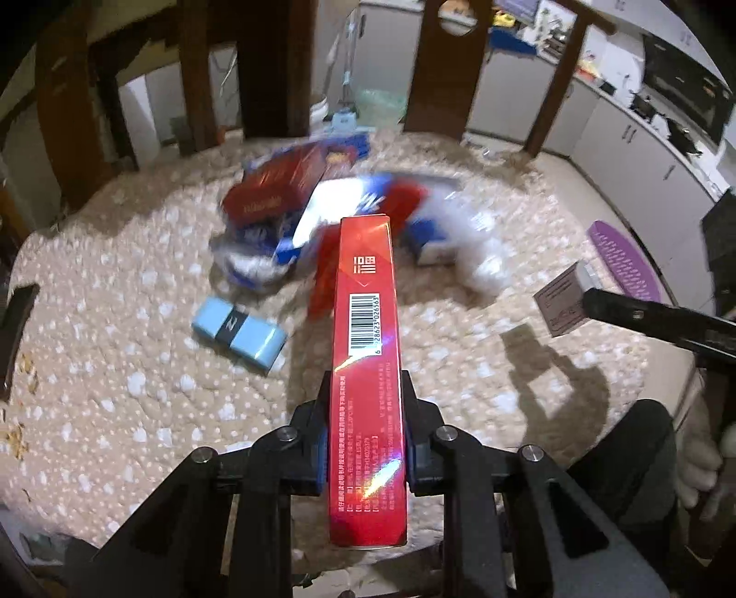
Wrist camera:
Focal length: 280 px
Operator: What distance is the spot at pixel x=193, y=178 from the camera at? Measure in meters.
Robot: 0.248 meters
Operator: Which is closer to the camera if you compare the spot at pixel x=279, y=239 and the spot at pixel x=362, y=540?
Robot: the spot at pixel x=362, y=540
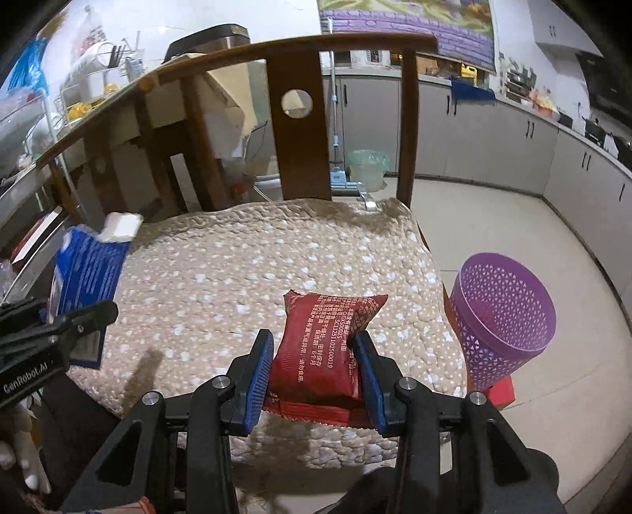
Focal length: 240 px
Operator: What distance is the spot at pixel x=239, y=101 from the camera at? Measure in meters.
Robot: 0.389 meters
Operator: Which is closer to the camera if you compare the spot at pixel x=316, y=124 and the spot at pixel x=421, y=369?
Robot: the spot at pixel x=421, y=369
